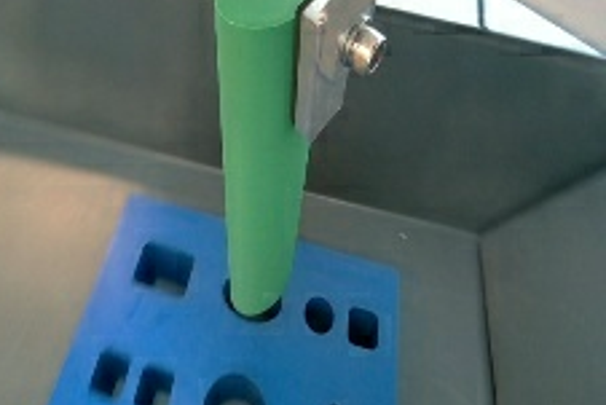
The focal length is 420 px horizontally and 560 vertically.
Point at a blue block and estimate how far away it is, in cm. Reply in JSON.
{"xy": [156, 347], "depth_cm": 29.9}
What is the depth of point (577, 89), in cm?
32.2
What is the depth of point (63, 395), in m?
0.281
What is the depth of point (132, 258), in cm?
33.1
